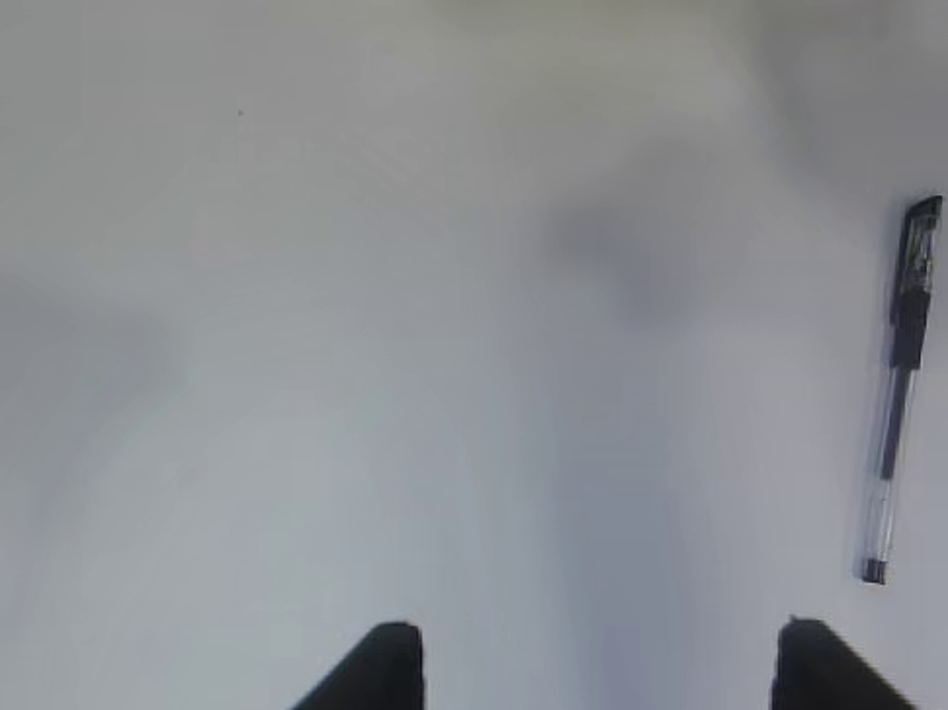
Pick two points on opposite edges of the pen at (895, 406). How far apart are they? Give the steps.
Actual size ≈ 14.9 cm
Edges: (871, 581), (925, 199)
Size in the image = √((925 - 871)² + (581 - 199)²) = 386 px
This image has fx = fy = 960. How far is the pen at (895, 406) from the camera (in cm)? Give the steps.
Depth = focal length · actual size / size in the image = 960 · 14.9 / 386 = 37.1 cm
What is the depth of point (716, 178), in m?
0.369
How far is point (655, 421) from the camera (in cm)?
36.0
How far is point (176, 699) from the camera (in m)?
0.329
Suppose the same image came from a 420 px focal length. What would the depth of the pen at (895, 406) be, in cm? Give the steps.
Depth = focal length · actual size / size in the image = 420 · 14.9 / 386 = 16.2 cm
